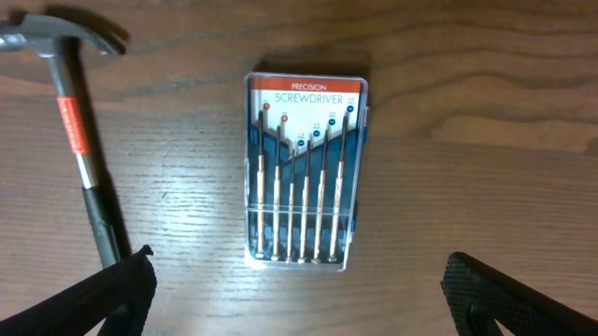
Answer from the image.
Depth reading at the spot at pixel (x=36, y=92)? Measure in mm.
188 mm

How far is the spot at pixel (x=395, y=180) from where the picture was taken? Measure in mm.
205 mm

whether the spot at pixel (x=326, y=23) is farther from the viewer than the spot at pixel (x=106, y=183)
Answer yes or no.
No

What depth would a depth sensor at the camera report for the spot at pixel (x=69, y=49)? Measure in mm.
173 mm

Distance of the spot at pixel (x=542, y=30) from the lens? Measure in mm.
172 mm

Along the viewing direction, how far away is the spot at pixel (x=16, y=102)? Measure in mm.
190 mm

